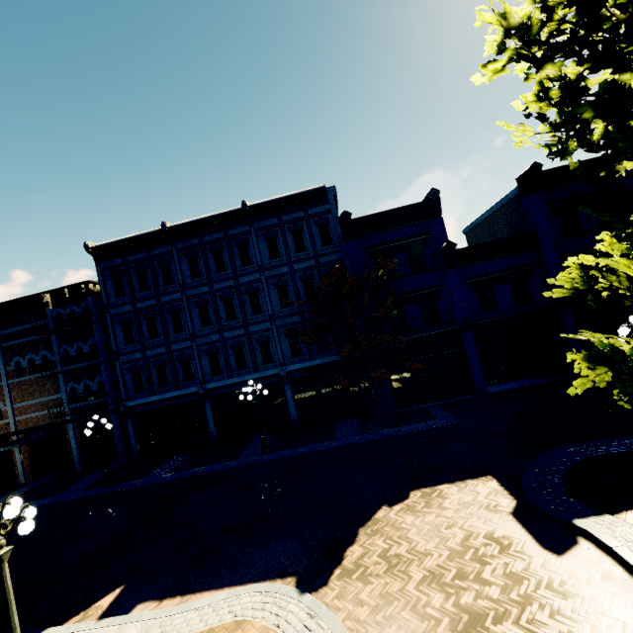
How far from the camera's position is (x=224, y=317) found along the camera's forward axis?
19.2 meters

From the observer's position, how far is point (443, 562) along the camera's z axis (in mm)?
6863

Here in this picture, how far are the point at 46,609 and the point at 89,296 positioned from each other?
17.3m

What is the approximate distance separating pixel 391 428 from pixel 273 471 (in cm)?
580

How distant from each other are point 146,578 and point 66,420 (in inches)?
648

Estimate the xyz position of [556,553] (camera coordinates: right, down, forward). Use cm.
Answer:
(488, 482, 645)

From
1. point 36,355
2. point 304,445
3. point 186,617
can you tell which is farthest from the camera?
point 36,355

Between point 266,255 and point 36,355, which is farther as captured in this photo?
point 36,355

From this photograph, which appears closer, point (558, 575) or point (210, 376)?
point (558, 575)

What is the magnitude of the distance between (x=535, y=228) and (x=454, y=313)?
6.29m

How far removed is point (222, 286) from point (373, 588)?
52.9 ft

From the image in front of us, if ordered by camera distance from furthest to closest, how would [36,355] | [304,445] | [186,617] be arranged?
1. [36,355]
2. [304,445]
3. [186,617]

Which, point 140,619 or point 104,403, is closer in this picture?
point 140,619

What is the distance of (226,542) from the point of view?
9.38 m

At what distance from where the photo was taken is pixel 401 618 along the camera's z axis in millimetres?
5820

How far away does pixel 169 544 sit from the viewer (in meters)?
9.95

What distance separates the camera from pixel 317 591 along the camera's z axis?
22.5ft

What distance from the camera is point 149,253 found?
19.5 m

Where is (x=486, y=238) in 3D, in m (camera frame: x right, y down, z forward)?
(12.37, -5.66, 23.08)

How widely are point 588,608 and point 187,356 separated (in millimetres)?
18791

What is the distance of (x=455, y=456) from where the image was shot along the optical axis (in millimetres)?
11383

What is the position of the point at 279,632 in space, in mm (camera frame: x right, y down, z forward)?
(-709, 6041, 6051)

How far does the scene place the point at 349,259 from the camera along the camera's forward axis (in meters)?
18.0
